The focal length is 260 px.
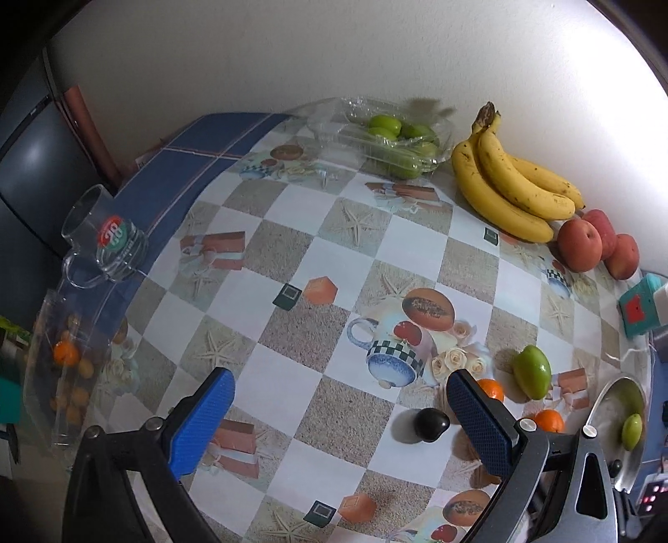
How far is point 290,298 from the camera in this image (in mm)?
237

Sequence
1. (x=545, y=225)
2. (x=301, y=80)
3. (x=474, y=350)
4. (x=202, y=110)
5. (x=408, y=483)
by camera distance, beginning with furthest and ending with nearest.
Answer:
(x=202, y=110), (x=301, y=80), (x=545, y=225), (x=474, y=350), (x=408, y=483)

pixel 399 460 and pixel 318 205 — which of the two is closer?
pixel 399 460

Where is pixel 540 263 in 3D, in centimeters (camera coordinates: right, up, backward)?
(25.2, 3.8, -24.6)

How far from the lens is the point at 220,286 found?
24.4cm

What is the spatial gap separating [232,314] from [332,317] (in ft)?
0.319

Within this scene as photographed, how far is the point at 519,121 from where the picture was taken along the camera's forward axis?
0.777 feet

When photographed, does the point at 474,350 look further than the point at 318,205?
No

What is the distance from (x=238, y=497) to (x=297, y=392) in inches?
4.62

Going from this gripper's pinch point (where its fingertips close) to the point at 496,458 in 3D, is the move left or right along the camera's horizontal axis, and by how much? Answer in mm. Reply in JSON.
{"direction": "right", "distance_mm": 53}

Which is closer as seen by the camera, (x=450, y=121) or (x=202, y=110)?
(x=450, y=121)

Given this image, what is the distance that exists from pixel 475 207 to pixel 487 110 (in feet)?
0.430

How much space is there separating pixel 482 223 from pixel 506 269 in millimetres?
68

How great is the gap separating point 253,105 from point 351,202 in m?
0.356

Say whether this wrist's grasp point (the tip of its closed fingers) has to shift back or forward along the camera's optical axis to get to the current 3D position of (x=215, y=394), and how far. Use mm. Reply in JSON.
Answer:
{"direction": "back", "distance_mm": 44}

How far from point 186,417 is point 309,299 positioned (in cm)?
17.4

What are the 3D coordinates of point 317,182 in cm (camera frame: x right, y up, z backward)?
(-2.5, 13.8, -29.7)

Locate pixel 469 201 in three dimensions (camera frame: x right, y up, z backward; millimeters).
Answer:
(160, 113, -270)

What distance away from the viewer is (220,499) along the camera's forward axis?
6.16 inches

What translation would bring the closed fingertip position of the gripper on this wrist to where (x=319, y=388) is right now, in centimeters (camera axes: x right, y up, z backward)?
(-1.5, -4.4, -7.3)

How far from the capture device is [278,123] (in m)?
0.380

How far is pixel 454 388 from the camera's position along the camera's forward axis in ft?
0.319

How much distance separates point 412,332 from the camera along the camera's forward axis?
22.1cm

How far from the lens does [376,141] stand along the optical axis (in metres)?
0.258

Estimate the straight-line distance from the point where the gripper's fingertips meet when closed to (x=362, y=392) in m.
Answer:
0.088

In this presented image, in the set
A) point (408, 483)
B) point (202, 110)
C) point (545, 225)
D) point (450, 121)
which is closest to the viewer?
point (408, 483)

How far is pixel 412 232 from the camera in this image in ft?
0.863
